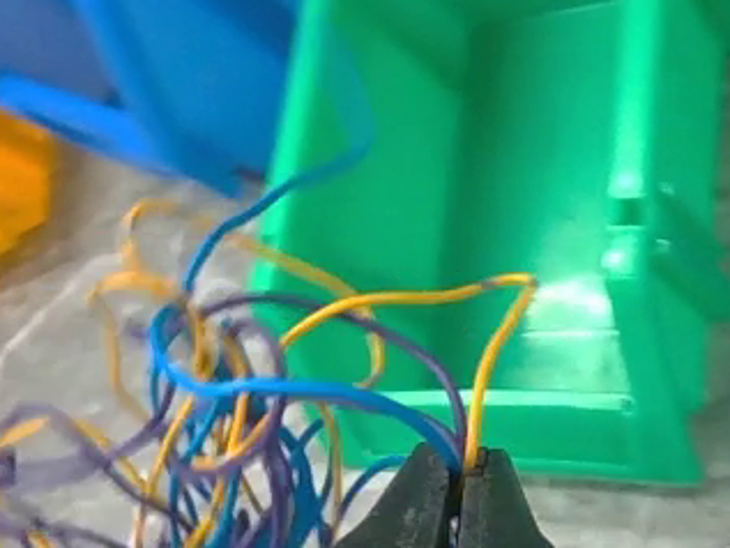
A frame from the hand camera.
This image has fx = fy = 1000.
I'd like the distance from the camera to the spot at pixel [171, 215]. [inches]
17.9 in

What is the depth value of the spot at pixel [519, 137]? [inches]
13.8 in

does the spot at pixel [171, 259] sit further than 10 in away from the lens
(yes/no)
Yes

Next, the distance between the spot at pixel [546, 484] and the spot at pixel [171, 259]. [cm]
20.9 cm

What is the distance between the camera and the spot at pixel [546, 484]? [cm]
30.5 cm

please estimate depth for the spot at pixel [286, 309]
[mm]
297 mm

